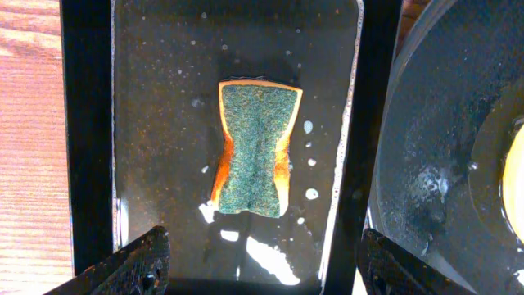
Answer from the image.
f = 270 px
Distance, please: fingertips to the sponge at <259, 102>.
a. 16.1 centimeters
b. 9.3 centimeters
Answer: b
